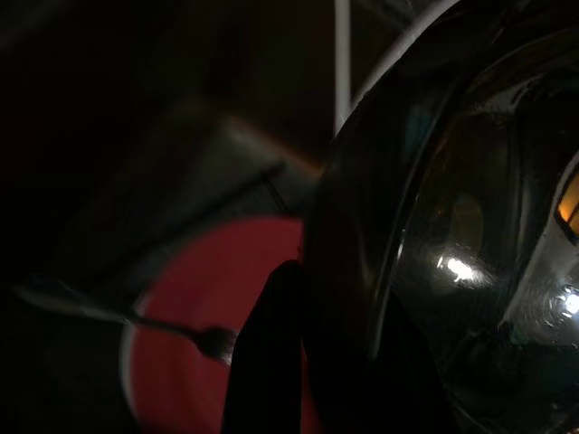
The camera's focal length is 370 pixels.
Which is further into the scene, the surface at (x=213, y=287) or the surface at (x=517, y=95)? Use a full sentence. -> In this photo, of the surface at (x=213, y=287) and the surface at (x=517, y=95), the more distant one is the surface at (x=213, y=287).
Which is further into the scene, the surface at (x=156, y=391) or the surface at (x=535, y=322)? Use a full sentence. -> In this photo, of the surface at (x=156, y=391) and the surface at (x=535, y=322), the more distant one is the surface at (x=156, y=391).
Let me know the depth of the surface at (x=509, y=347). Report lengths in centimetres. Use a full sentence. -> The distance from the camera to the surface at (x=509, y=347) is 15 cm.
